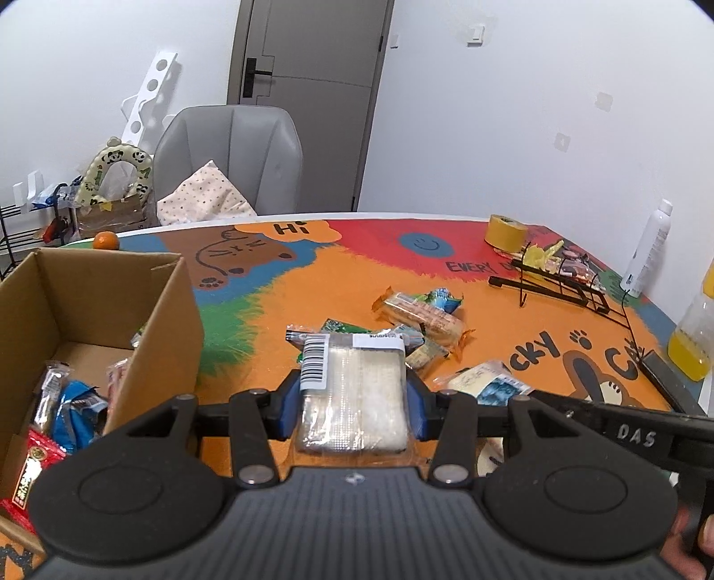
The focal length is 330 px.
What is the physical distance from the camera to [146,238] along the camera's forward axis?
0.425m

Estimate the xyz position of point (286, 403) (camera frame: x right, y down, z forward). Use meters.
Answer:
(-0.023, 0.036, 0.108)

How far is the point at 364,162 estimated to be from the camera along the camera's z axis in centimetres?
200.1

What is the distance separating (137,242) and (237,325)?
10.01 inches

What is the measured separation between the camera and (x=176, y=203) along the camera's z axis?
33.00 inches

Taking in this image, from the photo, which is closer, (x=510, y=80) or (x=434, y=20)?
(x=510, y=80)

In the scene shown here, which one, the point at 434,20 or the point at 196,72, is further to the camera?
the point at 196,72

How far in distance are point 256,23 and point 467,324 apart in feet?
6.084

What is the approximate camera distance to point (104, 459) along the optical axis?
5.2 cm

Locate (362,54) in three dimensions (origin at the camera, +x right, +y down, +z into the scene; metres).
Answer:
(0.047, -1.430, 1.569)

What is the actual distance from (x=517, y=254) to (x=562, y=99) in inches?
24.51

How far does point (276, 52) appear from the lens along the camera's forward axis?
1410 millimetres

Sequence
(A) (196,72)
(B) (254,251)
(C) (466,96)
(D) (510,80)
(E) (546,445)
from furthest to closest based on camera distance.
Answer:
(A) (196,72) > (C) (466,96) > (D) (510,80) > (B) (254,251) > (E) (546,445)

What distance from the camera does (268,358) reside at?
0.925 ft

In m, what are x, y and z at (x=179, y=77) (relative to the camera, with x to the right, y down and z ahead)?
(-0.920, -1.163, 1.287)

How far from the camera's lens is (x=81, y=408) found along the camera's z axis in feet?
0.526

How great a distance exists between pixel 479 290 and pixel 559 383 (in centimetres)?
17.8

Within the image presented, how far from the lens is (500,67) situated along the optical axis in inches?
35.55

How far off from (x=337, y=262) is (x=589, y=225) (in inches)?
29.99

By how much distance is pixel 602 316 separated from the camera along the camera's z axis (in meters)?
0.449

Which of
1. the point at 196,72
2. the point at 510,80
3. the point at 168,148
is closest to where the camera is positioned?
the point at 168,148

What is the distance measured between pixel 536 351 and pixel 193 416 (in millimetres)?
371

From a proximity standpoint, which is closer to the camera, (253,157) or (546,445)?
(546,445)
